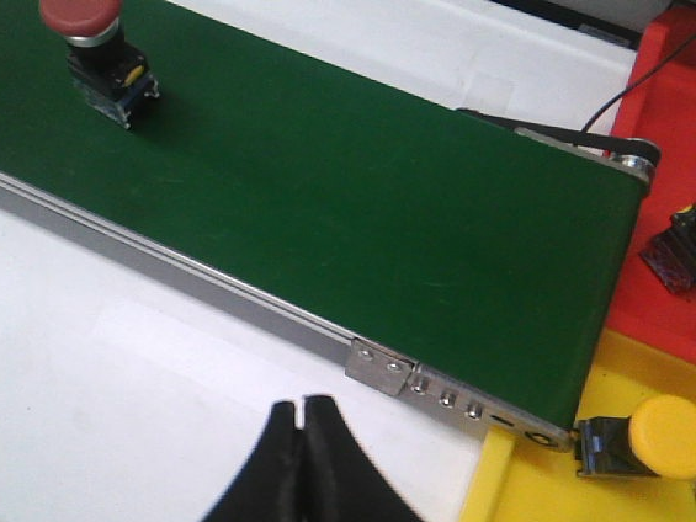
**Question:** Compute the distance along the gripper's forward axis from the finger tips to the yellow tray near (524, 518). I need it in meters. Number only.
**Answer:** 0.163

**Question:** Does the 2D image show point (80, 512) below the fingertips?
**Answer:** yes

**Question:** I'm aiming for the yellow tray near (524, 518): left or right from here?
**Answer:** right

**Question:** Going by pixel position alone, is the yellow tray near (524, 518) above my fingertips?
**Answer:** no

